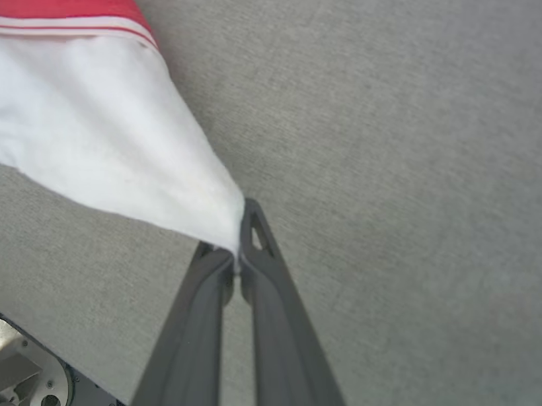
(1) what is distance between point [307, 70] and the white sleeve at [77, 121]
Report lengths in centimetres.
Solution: approx. 12 centimetres
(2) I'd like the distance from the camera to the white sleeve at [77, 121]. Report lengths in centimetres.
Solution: approx. 12 centimetres
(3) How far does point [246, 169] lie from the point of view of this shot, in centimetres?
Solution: approx. 18 centimetres
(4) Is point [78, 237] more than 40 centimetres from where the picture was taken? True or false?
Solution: false
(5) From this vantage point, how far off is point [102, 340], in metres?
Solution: approx. 0.19 metres
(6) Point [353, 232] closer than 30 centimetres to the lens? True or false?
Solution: true
